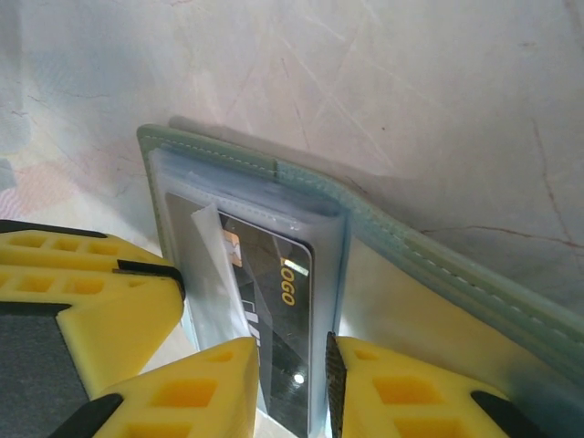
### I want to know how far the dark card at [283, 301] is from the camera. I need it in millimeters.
The camera is 98 millimeters from the dark card at [283, 301].

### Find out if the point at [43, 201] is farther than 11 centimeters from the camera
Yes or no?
Yes

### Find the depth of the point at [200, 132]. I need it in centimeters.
Looks like 11.5 centimeters.

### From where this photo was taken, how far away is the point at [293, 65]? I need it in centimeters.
8.3 centimeters, roughly.

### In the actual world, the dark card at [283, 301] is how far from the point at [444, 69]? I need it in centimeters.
About 6.6 centimeters apart.

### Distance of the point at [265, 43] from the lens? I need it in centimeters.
Estimated at 8.5 centimeters.

